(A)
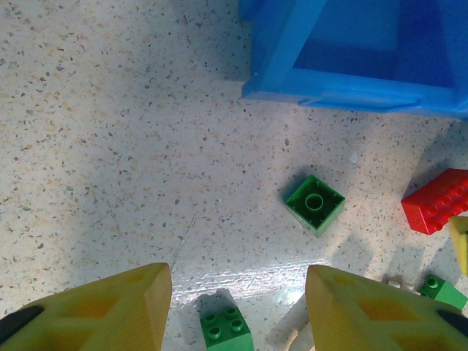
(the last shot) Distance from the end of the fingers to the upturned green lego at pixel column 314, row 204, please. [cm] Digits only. 13.5
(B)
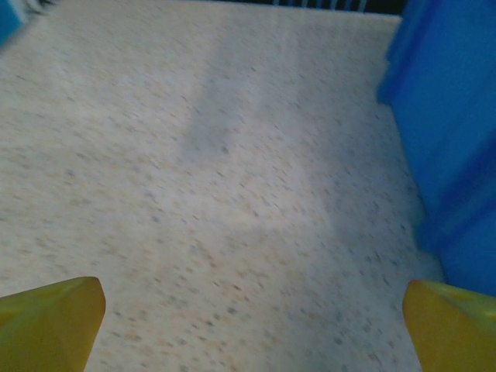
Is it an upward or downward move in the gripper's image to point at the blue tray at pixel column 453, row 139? up
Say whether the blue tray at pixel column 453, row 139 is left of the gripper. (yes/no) No.
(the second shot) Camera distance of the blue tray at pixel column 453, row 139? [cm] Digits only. 16.3
